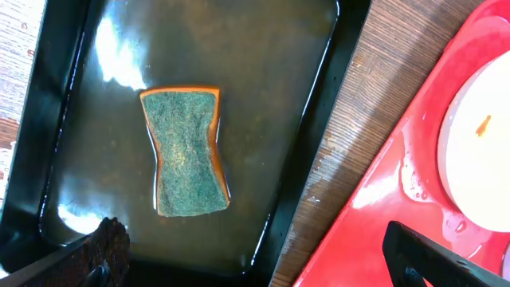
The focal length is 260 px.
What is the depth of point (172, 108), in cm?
17.5
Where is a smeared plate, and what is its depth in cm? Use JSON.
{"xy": [486, 159], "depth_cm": 26.1}
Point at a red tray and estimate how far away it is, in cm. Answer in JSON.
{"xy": [374, 215], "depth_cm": 25.2}
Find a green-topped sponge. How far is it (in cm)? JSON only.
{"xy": [186, 151], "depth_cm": 18.2}
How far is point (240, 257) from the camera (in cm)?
23.5
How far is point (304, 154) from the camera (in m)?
0.21
